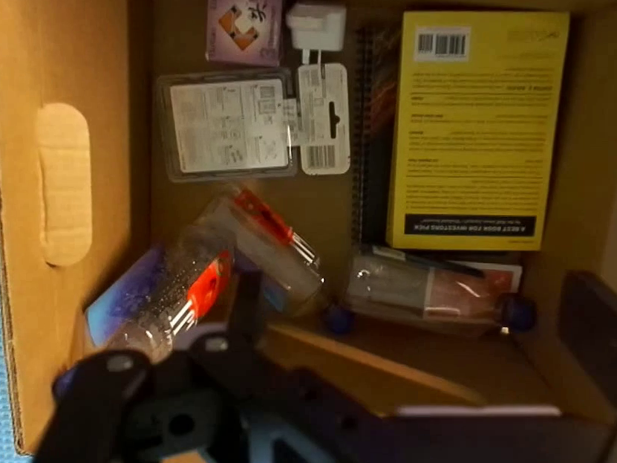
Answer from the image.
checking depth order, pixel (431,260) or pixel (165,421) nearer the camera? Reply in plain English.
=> Measured from the camera, the closer of pixel (431,260) and pixel (165,421) is pixel (165,421).
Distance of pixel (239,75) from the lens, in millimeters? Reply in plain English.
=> Pixel (239,75) sits 493 millimetres from the camera.
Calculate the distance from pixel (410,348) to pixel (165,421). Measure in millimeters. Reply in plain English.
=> The 3D distance between pixel (410,348) and pixel (165,421) comes to 435 millimetres.
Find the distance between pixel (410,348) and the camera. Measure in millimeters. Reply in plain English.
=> Measured from the camera, pixel (410,348) is 520 millimetres away.
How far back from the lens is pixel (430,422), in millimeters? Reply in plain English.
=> As far as I can tell, pixel (430,422) is 92 millimetres from the camera.
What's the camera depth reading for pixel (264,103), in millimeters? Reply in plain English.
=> Pixel (264,103) appears at a camera distance of 499 millimetres.
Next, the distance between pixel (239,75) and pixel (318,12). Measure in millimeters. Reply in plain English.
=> A string stretched from pixel (239,75) to pixel (318,12) would measure 91 millimetres.
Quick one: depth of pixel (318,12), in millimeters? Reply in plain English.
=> Relative to the camera, pixel (318,12) sits at a depth of 451 millimetres.
